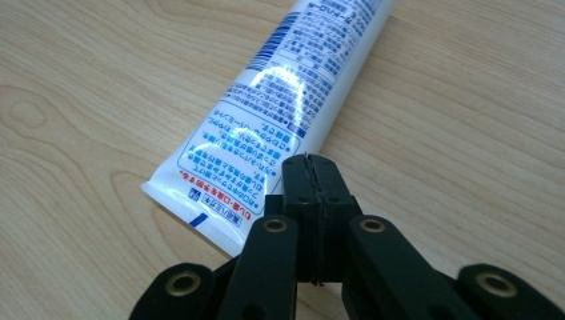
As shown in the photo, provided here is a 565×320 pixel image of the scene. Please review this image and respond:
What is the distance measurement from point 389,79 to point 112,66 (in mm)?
150

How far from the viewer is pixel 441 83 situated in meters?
0.140

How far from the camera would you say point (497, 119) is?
13.0 centimetres

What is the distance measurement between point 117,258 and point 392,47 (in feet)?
0.534

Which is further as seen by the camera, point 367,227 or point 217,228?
point 217,228

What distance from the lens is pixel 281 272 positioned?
0.055m

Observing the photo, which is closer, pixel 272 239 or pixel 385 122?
pixel 272 239

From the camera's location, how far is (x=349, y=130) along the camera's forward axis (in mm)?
133

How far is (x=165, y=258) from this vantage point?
0.114 metres

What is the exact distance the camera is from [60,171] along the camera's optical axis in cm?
13.4

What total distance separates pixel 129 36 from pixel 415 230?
18.3 centimetres

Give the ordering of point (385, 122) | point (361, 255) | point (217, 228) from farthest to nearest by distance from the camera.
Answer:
point (385, 122) > point (217, 228) > point (361, 255)

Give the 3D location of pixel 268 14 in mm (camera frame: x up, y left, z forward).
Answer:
(86, 8, 170)

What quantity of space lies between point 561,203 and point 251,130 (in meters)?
0.125

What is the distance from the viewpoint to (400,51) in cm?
15.1

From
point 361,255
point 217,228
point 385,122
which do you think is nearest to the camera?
point 361,255

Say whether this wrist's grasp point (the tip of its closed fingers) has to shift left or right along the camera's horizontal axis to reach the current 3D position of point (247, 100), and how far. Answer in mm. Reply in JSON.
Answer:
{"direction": "left", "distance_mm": 23}

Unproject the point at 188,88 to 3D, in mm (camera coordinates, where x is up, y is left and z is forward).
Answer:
(37, 48, 150)

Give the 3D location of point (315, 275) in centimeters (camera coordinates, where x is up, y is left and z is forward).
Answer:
(-3.1, -0.9, 7.8)

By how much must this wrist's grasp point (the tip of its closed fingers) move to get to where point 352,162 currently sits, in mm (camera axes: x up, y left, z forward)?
(6, -22, 14)

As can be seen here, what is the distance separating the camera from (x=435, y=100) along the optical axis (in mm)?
136

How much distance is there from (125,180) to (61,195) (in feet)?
0.096

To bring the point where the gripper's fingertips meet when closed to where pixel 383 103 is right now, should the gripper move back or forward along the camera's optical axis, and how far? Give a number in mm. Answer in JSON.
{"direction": "forward", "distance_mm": 25}

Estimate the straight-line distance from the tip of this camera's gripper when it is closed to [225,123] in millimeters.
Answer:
39

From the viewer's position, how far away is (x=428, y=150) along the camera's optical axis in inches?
4.95

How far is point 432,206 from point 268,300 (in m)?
0.091

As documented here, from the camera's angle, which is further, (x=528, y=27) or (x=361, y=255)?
(x=528, y=27)
